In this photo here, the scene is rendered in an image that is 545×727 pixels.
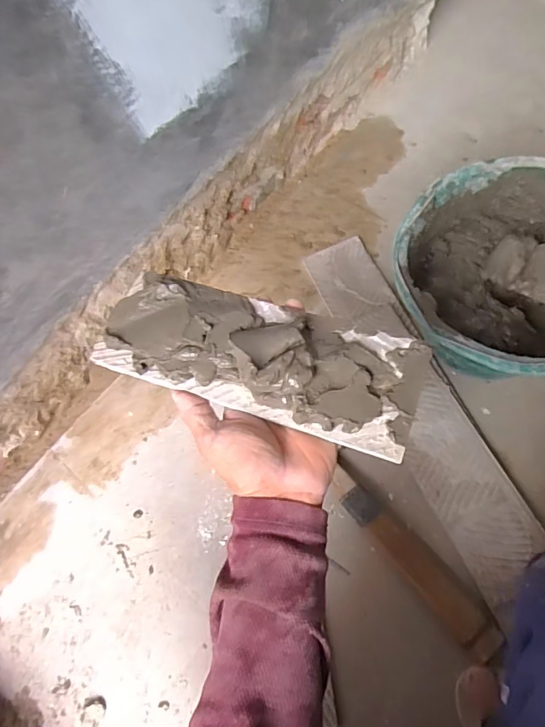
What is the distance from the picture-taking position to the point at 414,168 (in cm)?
78.7

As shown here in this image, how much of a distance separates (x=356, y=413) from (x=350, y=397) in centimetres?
1.2

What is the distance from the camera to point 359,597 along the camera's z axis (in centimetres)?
55.1

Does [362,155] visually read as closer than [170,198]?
No

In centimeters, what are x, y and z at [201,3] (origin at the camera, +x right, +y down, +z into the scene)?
(-7.0, -35.7, 46.7)

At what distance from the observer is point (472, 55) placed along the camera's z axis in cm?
84.6

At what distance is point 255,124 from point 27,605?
0.698 m

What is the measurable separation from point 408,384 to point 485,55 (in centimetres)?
81.1

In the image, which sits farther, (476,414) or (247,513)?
(476,414)

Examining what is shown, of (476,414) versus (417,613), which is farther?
(476,414)

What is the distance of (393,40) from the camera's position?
79.1cm

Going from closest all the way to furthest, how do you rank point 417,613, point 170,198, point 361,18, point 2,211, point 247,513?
point 247,513 → point 2,211 → point 417,613 → point 170,198 → point 361,18

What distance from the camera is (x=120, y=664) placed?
1.842 ft

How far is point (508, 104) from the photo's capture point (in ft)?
2.634

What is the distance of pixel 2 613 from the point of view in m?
0.597

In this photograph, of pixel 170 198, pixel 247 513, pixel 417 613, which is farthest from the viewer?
pixel 170 198

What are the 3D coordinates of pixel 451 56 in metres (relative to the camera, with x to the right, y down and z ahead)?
(0.324, -0.557, 0.853)

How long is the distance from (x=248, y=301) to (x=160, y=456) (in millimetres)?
356

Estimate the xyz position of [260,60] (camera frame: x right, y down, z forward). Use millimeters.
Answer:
(-14, -369, 574)

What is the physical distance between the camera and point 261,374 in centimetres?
33.0

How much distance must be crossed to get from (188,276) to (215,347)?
16.18 inches

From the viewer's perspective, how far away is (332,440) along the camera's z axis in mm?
332

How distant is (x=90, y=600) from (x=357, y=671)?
0.337 m
